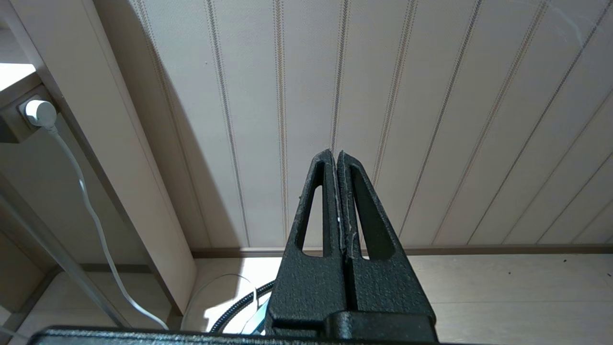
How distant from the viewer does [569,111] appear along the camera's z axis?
479 millimetres

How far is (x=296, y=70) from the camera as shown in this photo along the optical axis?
0.47 meters

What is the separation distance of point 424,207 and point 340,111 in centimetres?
28.8

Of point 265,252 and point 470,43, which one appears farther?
point 265,252

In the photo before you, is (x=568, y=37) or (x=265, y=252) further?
(x=265, y=252)

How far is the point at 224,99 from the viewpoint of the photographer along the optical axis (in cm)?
51.4

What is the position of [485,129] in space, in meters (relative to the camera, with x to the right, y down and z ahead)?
(0.293, -0.073, 0.507)

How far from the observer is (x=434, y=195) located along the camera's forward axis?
616mm

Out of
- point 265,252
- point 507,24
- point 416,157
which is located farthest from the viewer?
point 265,252

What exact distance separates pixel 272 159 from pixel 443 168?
32.3 cm

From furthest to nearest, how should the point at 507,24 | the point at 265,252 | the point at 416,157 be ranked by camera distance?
the point at 265,252 → the point at 416,157 → the point at 507,24

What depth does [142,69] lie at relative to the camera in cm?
48.5

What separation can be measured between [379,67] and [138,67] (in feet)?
1.24

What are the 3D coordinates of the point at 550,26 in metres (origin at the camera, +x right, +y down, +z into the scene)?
(0.316, -0.193, 0.399)

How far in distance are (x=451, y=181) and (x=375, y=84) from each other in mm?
258

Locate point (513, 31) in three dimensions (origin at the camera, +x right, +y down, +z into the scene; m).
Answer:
(0.273, -0.190, 0.406)

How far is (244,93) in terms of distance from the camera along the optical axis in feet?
1.65

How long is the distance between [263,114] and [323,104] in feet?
0.35

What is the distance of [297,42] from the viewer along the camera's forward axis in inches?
17.37

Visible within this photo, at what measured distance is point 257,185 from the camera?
642 millimetres

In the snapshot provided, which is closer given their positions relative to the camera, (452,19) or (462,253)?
(452,19)

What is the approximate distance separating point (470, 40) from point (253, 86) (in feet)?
1.06

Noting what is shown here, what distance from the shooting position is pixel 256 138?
562 mm
